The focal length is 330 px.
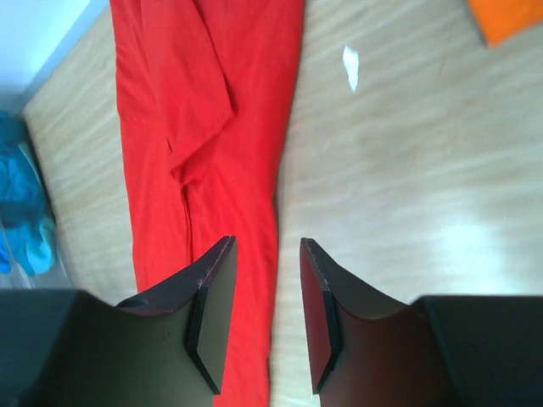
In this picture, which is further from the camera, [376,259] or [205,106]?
[205,106]

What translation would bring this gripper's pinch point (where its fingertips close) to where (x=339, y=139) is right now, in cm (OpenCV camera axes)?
(5.4, -6.7, 10.5)

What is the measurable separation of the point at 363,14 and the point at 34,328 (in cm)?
25.2

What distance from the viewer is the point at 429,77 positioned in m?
0.210

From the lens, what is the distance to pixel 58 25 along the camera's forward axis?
0.422 m

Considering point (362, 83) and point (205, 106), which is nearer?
point (362, 83)

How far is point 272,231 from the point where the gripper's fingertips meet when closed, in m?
0.158

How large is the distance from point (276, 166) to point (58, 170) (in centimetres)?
44.8

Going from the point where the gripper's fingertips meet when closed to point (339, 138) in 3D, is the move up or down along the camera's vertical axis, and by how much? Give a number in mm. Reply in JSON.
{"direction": "up", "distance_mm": 67}

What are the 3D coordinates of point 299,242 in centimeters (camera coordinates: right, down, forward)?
(2.4, 3.5, 30.0)

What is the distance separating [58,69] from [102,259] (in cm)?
29.3

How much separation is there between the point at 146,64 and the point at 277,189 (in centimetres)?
20.4

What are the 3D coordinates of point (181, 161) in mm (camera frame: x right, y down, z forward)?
(-93, -43, 341)

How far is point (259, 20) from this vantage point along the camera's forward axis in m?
0.265

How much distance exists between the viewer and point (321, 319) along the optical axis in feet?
0.273

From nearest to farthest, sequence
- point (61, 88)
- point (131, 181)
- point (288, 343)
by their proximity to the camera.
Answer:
point (288, 343)
point (131, 181)
point (61, 88)

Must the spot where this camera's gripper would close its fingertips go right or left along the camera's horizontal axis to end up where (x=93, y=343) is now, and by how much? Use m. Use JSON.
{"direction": "left", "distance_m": 0.018}

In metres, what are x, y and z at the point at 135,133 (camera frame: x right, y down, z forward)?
(-0.165, -0.084, 0.397)

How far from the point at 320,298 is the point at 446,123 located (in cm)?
17.7

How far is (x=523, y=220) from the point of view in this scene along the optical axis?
199 mm

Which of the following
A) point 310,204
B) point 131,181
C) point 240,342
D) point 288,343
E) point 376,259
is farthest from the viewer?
point 131,181

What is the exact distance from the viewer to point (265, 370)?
0.360 m

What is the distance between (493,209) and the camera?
0.207 meters

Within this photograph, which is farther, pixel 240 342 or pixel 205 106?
pixel 240 342

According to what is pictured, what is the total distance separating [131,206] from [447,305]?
17.98 inches

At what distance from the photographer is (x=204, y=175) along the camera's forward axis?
34.3 centimetres

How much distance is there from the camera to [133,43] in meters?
0.363
